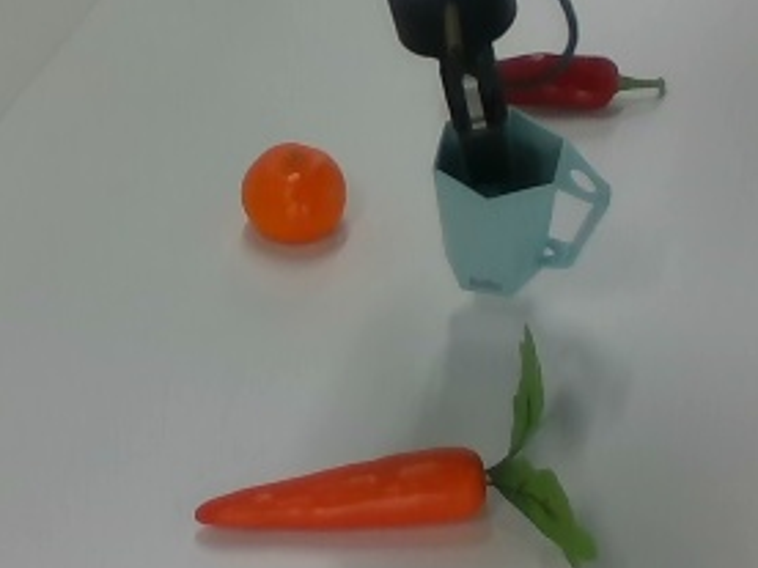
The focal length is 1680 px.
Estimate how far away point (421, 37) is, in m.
0.994
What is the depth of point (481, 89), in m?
1.004
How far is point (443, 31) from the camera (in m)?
0.985
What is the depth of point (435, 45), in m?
0.993
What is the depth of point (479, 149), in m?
1.022
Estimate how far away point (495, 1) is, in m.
0.980
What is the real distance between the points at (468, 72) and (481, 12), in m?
0.041
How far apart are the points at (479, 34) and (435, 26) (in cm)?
2.7
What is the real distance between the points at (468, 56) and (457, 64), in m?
0.008
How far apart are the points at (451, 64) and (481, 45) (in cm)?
2.1
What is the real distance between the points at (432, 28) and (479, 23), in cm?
2.7
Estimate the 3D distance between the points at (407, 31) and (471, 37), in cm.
3.8
